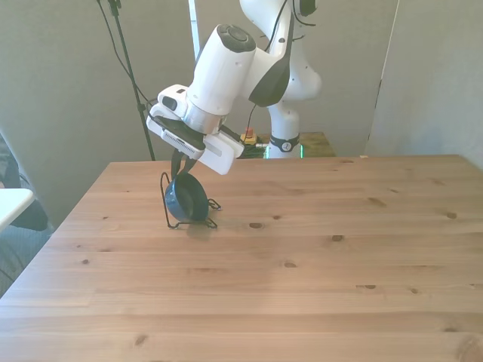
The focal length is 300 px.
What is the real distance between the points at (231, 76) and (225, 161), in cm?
17.4
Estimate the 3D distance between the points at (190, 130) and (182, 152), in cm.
7.7
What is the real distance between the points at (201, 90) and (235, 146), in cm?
13.0
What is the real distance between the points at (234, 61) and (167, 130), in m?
0.214
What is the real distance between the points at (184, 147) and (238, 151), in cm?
11.4
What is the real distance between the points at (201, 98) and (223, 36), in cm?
10.5
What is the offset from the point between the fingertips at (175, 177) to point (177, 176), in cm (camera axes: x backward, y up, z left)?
1.9, 0.1, -0.9
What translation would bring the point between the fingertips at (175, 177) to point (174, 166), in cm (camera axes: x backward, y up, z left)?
3.3, 2.5, -0.6
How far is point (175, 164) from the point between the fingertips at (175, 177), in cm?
4.6
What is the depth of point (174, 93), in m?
0.555
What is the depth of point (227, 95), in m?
0.504
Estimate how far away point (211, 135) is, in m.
0.572
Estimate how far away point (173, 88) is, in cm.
57.3
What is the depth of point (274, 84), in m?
0.556
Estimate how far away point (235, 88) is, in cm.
50.1
